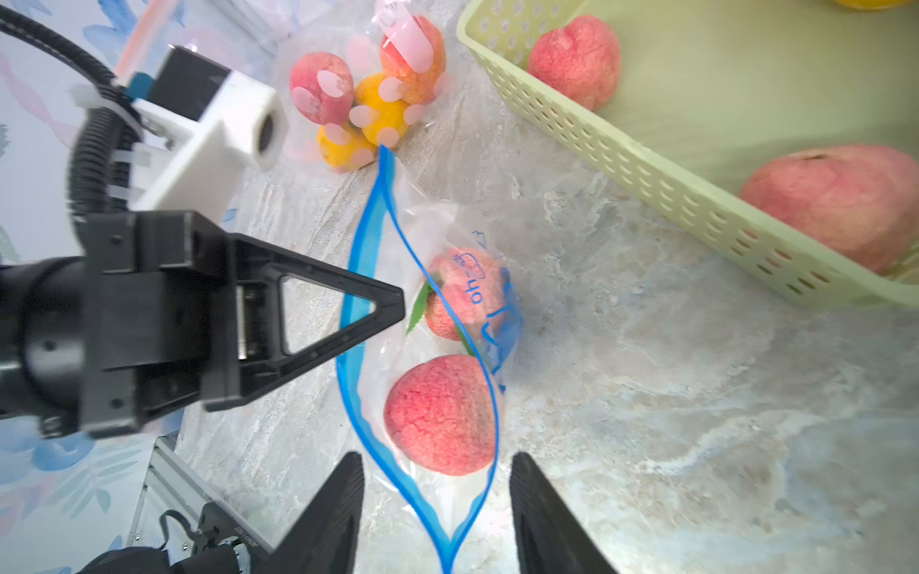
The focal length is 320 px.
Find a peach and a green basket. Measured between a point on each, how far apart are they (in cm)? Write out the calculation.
Peach: at (576, 56), depth: about 23.2 cm
Green basket: at (751, 80), depth: about 22.5 cm
Gap in the image plane: about 12.2 cm
Depth gap = 23.2 - 22.5 = 0.7 cm
Distance = sqrt(gap in the image plane^2 + depth gap^2) = sqrt(12.2^2 + 0.7^2) = 12.2 cm
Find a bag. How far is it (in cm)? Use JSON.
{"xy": [419, 381], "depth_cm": 15.0}
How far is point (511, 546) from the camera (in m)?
0.24
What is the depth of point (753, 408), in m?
0.19
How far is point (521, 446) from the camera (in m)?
0.25
